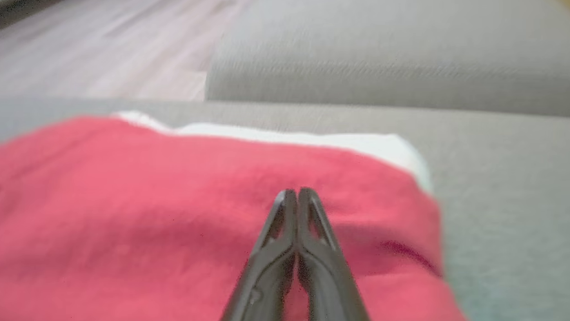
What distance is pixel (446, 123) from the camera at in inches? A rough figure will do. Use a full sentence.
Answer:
In this image, the depth of pixel (446, 123) is roughly 9 in.
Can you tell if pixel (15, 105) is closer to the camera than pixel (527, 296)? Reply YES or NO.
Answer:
NO
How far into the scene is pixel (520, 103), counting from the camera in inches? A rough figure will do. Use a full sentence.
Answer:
From the viewpoint of this photo, pixel (520, 103) is 15 in away.
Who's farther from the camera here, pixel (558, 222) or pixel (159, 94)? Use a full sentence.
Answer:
When pixel (558, 222) and pixel (159, 94) are compared by camera distance, the farther is pixel (159, 94).
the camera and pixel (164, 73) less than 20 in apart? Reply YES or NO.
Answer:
NO
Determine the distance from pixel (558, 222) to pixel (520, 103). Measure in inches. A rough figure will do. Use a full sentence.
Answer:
The direct distance between pixel (558, 222) and pixel (520, 103) works out to 11 in.
